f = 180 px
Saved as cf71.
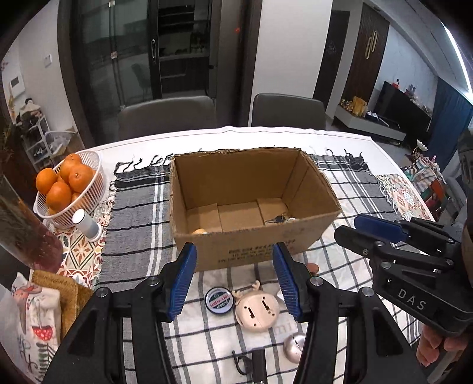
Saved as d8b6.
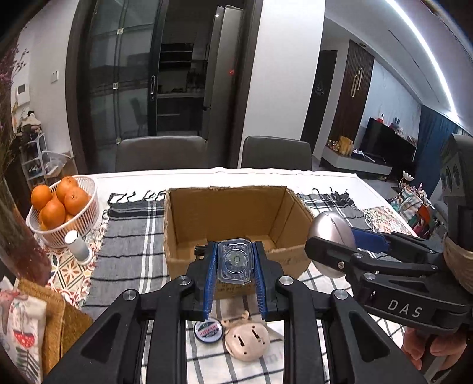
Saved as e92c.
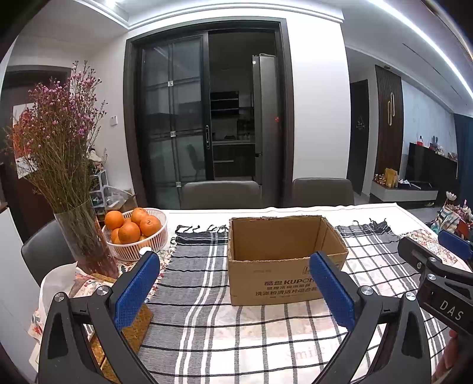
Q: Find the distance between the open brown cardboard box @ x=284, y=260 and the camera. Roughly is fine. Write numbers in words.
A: Twenty-nine centimetres.
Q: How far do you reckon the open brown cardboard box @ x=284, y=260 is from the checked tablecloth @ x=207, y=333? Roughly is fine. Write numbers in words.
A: Twenty-two centimetres.
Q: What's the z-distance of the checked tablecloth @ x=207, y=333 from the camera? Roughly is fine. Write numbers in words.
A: Twenty-nine centimetres.
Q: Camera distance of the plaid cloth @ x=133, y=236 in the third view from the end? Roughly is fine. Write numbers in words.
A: Thirty-four centimetres.
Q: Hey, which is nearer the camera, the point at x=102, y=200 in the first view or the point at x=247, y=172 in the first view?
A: The point at x=247, y=172 in the first view.
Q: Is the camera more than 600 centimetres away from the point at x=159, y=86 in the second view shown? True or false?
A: False.
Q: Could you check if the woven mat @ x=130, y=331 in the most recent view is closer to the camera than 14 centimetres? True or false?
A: False.
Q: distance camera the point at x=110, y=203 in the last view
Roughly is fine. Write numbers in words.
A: One hundred fifty-one centimetres.
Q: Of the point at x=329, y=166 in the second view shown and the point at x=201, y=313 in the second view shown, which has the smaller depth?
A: The point at x=201, y=313 in the second view shown.
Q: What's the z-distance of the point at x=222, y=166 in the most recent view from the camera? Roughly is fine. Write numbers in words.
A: Three hundred fifty-three centimetres.
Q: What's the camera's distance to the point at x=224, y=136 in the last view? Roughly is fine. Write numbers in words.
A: Three hundred sixty-one centimetres.
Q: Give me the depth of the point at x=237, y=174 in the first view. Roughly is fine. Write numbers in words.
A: Thirty-three centimetres.
